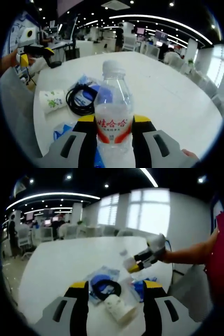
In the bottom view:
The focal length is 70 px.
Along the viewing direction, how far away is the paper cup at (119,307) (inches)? Depth: 6.0 in.
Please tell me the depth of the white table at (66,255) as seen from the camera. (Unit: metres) It's about 0.487 m away.
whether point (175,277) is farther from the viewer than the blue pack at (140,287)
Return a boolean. true
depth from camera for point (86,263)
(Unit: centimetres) Around 44.4 cm.
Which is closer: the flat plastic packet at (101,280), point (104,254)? I'd say the flat plastic packet at (101,280).
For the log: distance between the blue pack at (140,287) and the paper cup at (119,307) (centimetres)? roughly 14.9 cm
